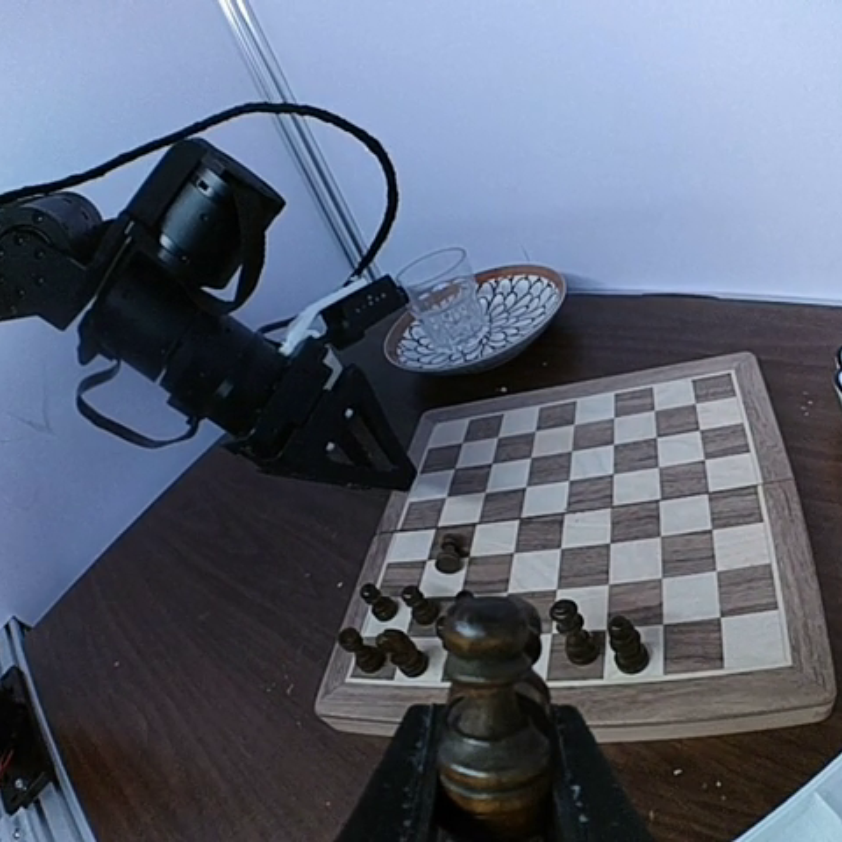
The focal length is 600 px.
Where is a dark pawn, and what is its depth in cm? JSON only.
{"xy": [632, 656], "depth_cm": 26.9}
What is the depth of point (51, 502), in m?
0.605
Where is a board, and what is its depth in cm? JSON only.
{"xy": [635, 495], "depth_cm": 36.6}
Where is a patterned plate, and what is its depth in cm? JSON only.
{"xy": [521, 297], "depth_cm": 66.5}
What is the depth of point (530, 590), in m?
0.339
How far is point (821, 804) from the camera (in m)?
0.176
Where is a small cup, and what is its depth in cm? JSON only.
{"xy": [441, 281], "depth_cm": 58.6}
